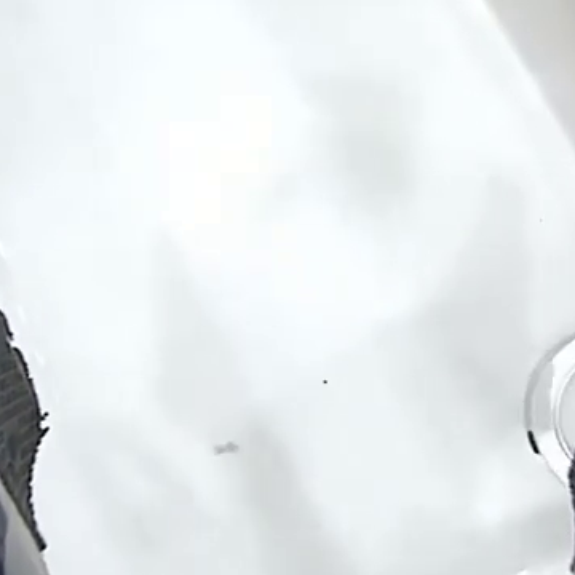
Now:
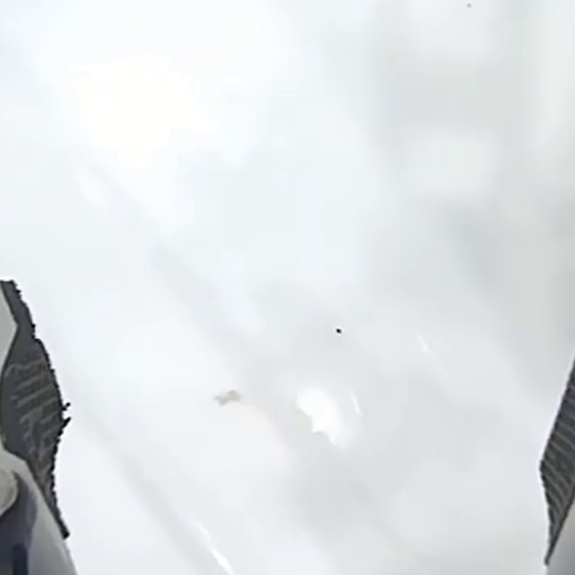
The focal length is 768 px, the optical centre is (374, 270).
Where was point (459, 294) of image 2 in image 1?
[431, 371]
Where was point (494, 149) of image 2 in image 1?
[472, 268]
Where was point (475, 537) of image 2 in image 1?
out of view
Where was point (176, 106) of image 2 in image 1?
[237, 201]
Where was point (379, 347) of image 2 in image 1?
[362, 407]
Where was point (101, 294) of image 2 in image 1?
[128, 341]
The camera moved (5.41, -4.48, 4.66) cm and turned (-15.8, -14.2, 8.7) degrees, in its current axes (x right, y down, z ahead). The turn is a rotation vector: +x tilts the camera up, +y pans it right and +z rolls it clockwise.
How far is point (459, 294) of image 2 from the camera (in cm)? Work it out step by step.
Match in image 1: (431, 371)
Lens distortion: small
With the camera's turn undone = (431, 371) rotated by (15.8, 14.2, -8.7) degrees = (630, 132)
Shift in x = 630 - 459 = 171 px
Pixels from centre = 630 - 374 = 256 px
Depth = (focal length · move right - pixels from centre · move ahead) / shift = (768 · 5.41 - 256 · 4.66) / 171 = (4154.88 - 1192.96) / 171 = 2961.92 / 171 = 17.3 cm
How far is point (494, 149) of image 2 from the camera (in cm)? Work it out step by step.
Match in image 1: (472, 268)
Lens distortion: small
With the camera's turn undone = (472, 268) rotated by (15.8, 14.2, -8.7) degrees = (667, 10)
Shift in x = 667 - 494 = 173 px
Pixels from centre = 667 - 374 = 293 px
Depth = (focal length · move right - pixels from centre · move ahead) / shift = (768 · 5.41 - 293 · 4.66) / 173 = (4154.88 - 1365.38) / 173 = 2789.5 / 173 = 16.1 cm
